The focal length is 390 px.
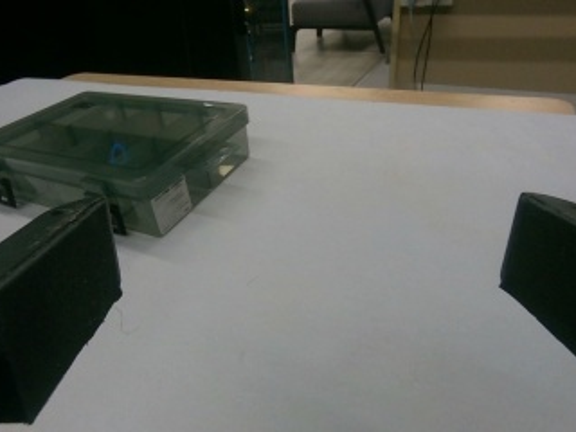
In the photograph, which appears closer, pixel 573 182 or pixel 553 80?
pixel 573 182

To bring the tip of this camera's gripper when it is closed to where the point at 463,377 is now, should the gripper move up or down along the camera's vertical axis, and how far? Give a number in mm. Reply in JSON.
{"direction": "down", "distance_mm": 58}

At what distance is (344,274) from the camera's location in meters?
0.217

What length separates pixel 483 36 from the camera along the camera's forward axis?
129.9cm

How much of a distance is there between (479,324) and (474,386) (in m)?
0.033

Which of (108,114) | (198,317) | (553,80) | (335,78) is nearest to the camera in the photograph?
(198,317)

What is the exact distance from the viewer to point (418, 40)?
1.407 metres

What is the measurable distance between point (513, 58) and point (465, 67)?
0.148 meters

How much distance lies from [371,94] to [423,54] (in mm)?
1061

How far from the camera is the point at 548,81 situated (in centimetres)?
127.8

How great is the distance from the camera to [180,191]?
26.9 cm

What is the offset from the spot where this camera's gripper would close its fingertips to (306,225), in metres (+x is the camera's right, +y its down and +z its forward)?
(0.005, -0.002, 0.145)

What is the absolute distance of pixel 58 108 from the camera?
14.31 inches

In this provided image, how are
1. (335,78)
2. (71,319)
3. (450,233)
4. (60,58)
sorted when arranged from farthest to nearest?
(335,78) → (60,58) → (450,233) → (71,319)

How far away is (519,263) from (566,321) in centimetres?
1.4

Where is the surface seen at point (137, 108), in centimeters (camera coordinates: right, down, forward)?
(-14.2, -10.1, 36.6)

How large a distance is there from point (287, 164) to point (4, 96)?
1.727 feet

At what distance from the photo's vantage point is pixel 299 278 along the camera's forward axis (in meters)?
0.218

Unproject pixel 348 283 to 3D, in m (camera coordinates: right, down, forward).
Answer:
(0.032, 0.036, 0.211)

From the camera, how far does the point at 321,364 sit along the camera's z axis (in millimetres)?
172

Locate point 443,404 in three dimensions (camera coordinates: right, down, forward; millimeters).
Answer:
(61, 74, 153)

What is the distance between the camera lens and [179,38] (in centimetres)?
139.7

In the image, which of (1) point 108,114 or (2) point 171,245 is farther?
(1) point 108,114

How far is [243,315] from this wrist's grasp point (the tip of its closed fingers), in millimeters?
101

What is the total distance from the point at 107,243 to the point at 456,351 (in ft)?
0.502

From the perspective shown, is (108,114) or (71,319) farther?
(108,114)

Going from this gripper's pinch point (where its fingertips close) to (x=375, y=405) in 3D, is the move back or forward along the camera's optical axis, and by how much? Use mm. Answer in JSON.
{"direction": "forward", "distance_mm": 42}
